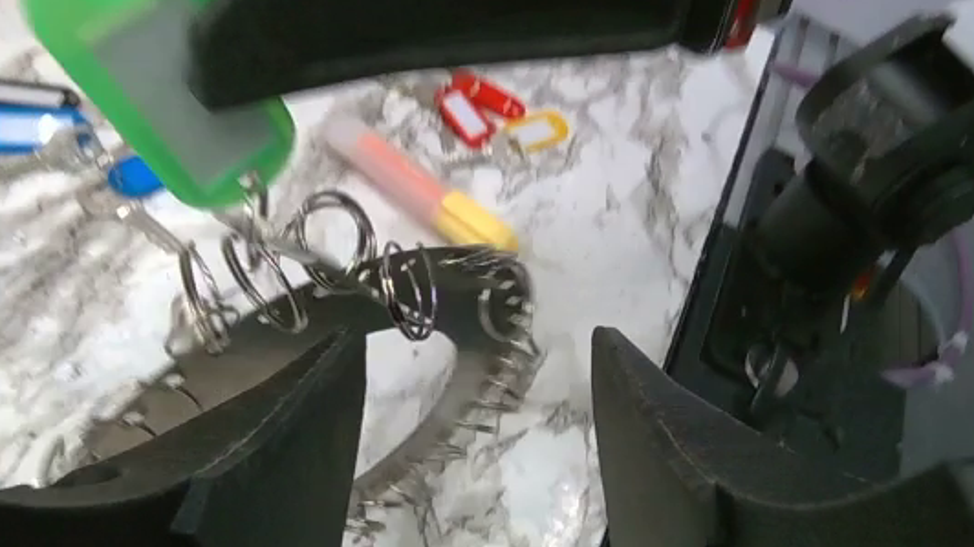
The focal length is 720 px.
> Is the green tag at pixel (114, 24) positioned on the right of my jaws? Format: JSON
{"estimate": false}
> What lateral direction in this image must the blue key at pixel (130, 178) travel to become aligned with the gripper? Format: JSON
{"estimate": "right"}
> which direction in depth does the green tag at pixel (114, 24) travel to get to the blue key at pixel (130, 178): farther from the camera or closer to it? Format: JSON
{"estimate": "farther"}
